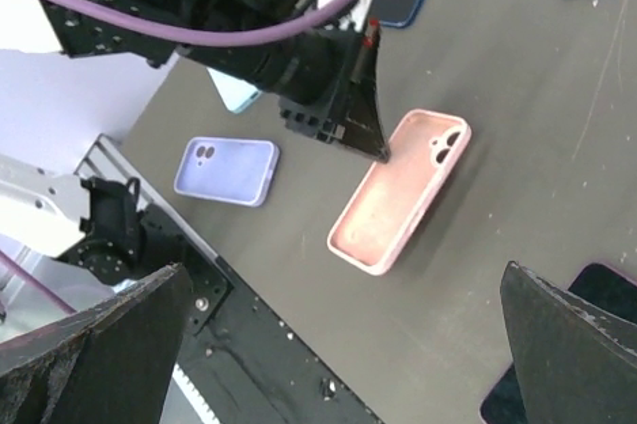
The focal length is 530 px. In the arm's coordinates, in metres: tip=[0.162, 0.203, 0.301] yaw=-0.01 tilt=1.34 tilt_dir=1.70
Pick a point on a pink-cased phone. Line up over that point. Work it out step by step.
Pink-cased phone: at (383, 212)
Where the gripper would land: (553, 379)
Error right in the image ≈ -0.130 m
Error up in the image ≈ 0.155 m
Image right, in the arm's axes = (cos(yaw), sin(yaw)) = (cos(-0.01), sin(-0.01)) = (1.000, -0.010)
Image up, in the arm's axes = (-sin(yaw), cos(yaw)) = (0.010, 1.000)
Move = error right × image right + error up × image up = -0.130 × (1.000, -0.010) + 0.155 × (0.010, 1.000) = (-0.128, 0.156) m
Target = tip + move = (0.162, 0.203) + (-0.128, 0.156) = (0.034, 0.359) m
Distance to move = √((-0.128)² + 0.156²) = 0.202 m
Lined up to begin with (within 0.02 m)? 0.202 ≥ 0.02, so no
